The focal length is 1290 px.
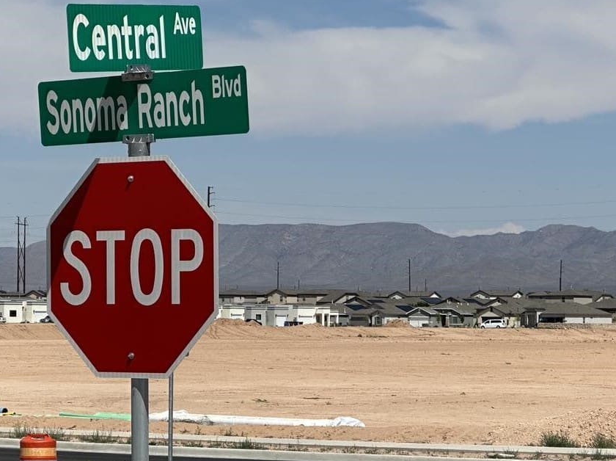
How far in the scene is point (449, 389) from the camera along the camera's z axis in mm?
46202

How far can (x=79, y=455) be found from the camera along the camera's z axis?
2343 centimetres

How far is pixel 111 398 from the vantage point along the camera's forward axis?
41.3 metres

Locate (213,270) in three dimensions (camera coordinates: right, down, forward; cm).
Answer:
(-32, 13, 430)

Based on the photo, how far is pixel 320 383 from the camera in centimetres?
5013

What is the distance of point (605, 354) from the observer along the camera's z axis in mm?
76625

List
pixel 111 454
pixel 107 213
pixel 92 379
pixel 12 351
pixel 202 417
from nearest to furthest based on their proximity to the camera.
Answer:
1. pixel 107 213
2. pixel 111 454
3. pixel 202 417
4. pixel 92 379
5. pixel 12 351

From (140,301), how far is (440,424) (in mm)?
28119

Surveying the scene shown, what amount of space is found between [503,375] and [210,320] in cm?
5236

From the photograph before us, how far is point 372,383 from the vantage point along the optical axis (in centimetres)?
4986

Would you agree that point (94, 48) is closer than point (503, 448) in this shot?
Yes

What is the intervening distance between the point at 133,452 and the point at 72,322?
19.5 inches

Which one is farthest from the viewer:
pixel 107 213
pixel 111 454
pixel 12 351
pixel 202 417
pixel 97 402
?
pixel 12 351

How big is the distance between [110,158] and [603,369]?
189 ft

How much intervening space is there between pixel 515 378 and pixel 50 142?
49.7 m

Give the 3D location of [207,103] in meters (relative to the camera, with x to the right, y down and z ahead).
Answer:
(-0.38, -0.48, 4.88)

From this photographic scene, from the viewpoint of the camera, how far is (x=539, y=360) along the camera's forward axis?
69.1 metres

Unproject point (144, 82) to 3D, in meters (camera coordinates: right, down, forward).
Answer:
(-0.61, -0.56, 4.87)

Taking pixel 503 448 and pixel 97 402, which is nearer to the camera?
pixel 503 448

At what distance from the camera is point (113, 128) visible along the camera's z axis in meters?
4.86

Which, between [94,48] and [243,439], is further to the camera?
[243,439]

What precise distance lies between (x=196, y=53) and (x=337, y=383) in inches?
1789

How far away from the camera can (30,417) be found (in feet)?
104
